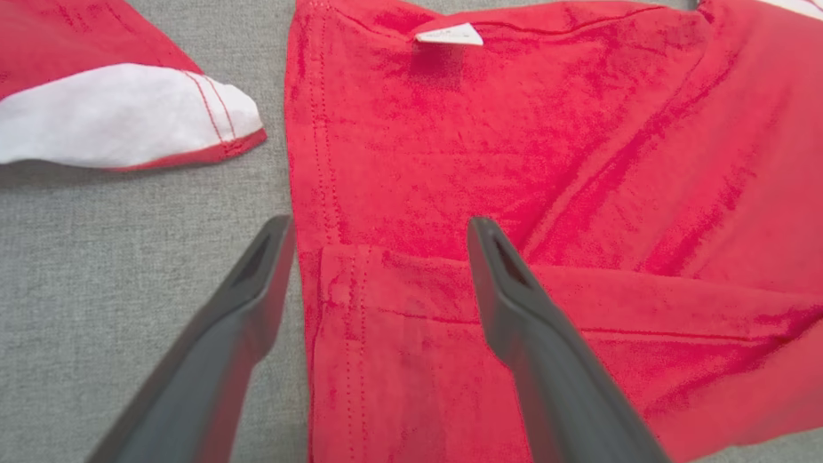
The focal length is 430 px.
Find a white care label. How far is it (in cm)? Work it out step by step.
Pixel: (460, 35)
Edges: (417, 34), (478, 34)
Size in the image = 478 - 417 = 61 px
Physical size ~ 2.7 cm
Distance from the camera = focal length * physical size / size in the image = 430 * 2.7 / 61 = 19.0 cm
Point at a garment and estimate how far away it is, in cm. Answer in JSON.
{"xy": [685, 147], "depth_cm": 19.6}
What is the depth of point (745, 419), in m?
0.158
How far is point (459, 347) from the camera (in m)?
0.162
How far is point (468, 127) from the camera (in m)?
0.194
